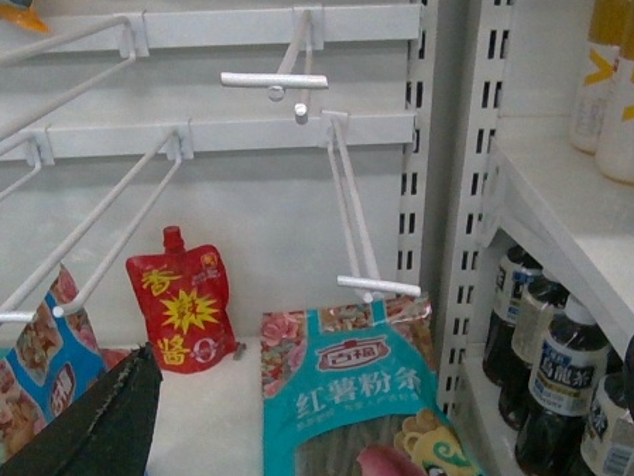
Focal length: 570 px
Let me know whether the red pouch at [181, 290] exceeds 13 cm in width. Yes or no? no
